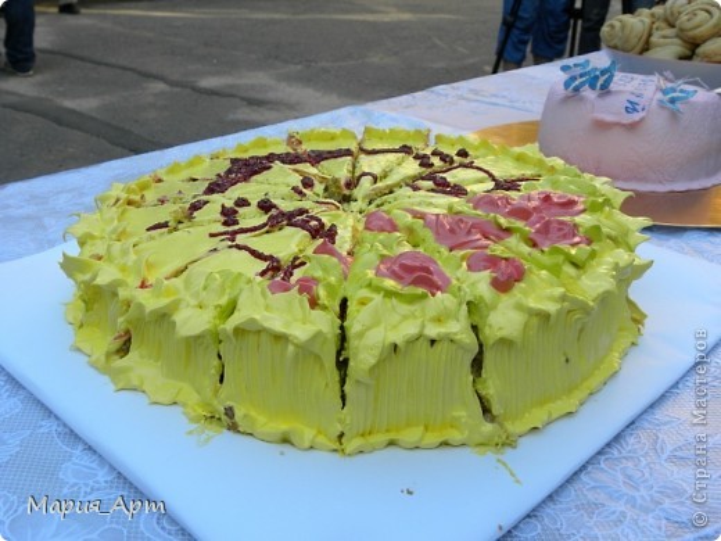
Along the viewing axis, the braided pastry at pixel x=627, y=33 lies beyond point x=594, y=233 by 0.59 metres.
Along the camera's viewing axis, point x=33, y=430 is 1.35 metres out.
From where the picture was taken, point x=606, y=262 is about 1.43 metres away.
